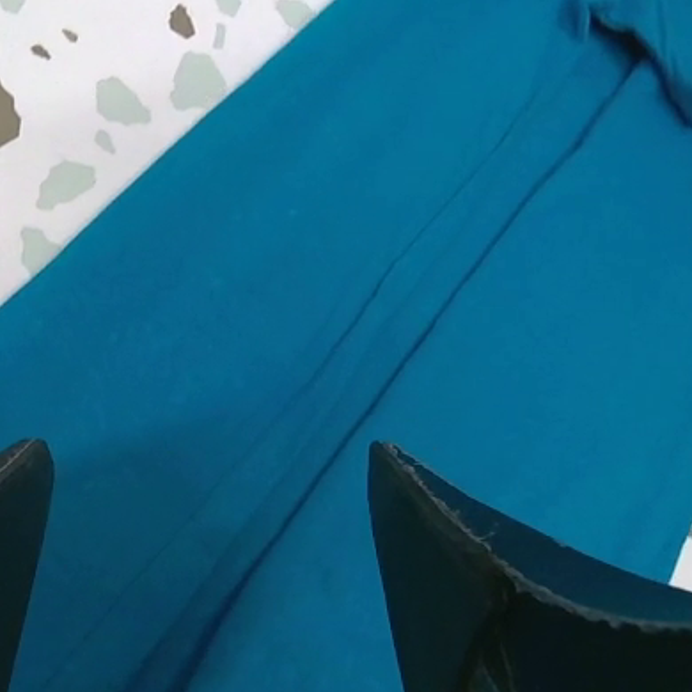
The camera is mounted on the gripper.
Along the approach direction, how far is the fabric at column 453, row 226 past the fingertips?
4.4 inches.
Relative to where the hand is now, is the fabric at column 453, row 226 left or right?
Right.
